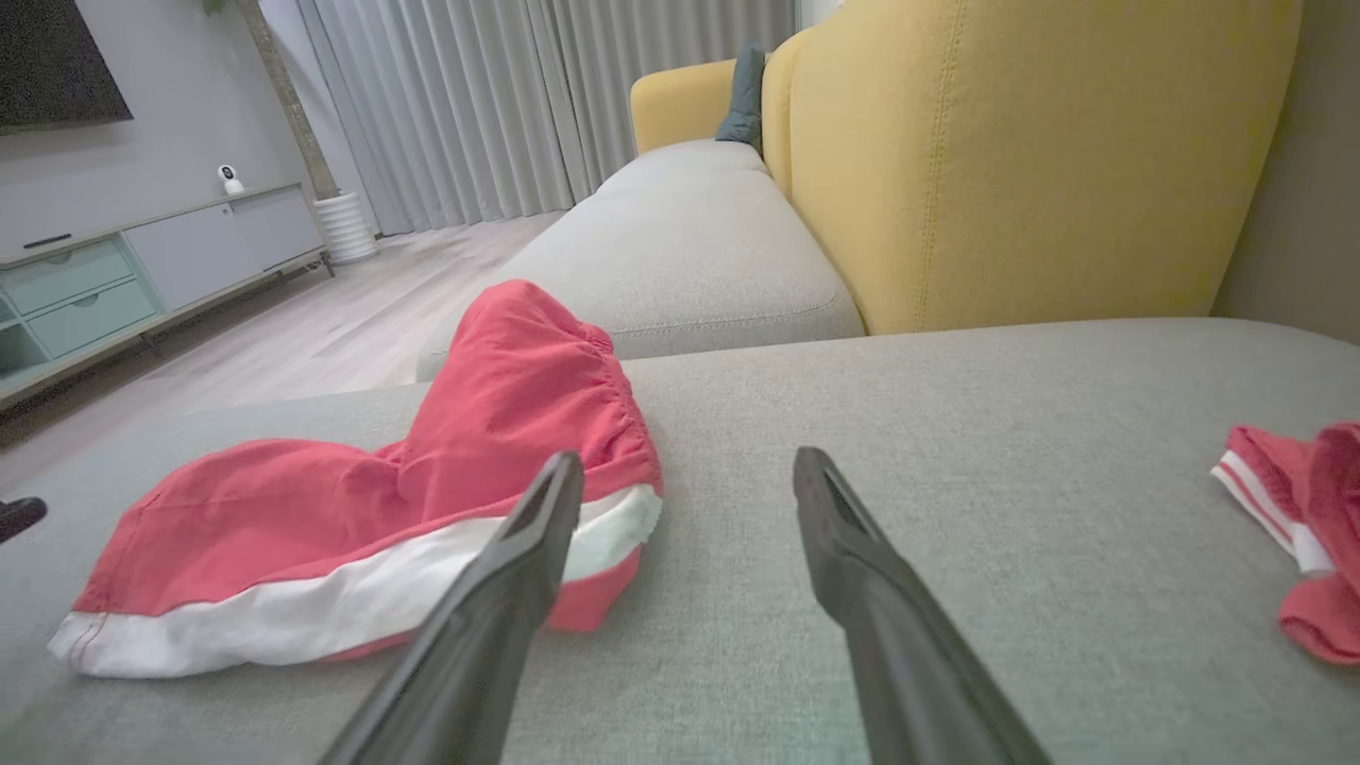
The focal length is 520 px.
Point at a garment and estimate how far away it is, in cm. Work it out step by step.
Pixel: (281, 561)
Edge pixels: (167, 676), (635, 403)
Size in the image = √((635 - 167)² + (676 - 403)²) = 542 px
Physical size ≈ 22.3 cm
Depth = focal length · physical size / size in the image = 520 · 22.3 / 542 = 21.4 cm
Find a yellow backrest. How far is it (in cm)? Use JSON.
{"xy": [1017, 145], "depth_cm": 41.5}
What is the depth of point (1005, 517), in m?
0.215
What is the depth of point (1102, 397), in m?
0.283
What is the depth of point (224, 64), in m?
2.514
